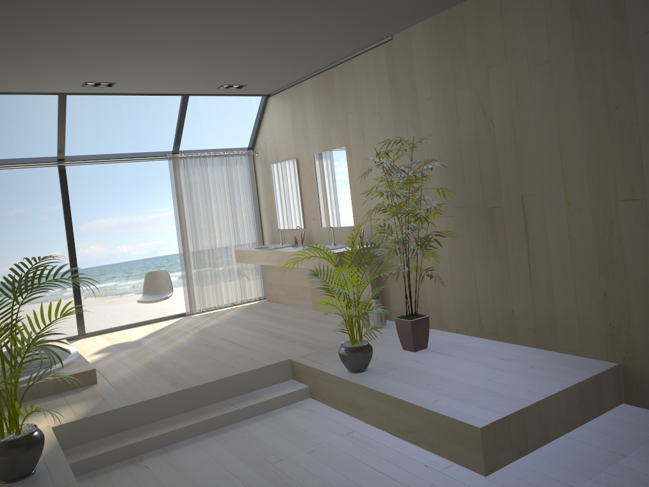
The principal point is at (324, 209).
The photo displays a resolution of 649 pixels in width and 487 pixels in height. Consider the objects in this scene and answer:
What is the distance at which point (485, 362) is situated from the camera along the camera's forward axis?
13.3 feet

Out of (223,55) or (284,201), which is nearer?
(223,55)

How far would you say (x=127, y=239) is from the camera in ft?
54.7

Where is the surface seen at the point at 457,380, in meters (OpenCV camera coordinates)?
(0.89, 1.14, 3.76)

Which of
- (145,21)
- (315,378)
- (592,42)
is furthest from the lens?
(315,378)

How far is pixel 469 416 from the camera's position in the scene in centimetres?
316

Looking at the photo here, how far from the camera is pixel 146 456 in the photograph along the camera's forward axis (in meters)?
3.74

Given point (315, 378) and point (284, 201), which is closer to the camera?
point (315, 378)

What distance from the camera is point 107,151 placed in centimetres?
1654

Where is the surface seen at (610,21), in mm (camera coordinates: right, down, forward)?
(1804, -1188, 3537)

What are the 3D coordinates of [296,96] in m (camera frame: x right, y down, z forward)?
(-0.33, -1.37, 6.79)

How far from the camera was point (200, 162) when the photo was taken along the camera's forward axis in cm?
741

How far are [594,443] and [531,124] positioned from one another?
7.05 ft

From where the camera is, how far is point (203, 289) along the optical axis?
7312 millimetres

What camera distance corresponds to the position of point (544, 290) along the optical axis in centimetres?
415

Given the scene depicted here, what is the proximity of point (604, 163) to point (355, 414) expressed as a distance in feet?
7.89

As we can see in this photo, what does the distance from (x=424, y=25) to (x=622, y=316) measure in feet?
9.26

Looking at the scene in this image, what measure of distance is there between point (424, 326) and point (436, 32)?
2.47 meters

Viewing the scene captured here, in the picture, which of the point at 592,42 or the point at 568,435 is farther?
the point at 592,42

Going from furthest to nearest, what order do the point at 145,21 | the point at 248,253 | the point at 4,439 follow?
the point at 248,253, the point at 145,21, the point at 4,439

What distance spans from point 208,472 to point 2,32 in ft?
11.0

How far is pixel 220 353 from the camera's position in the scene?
518 centimetres

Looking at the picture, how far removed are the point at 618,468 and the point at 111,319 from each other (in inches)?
618
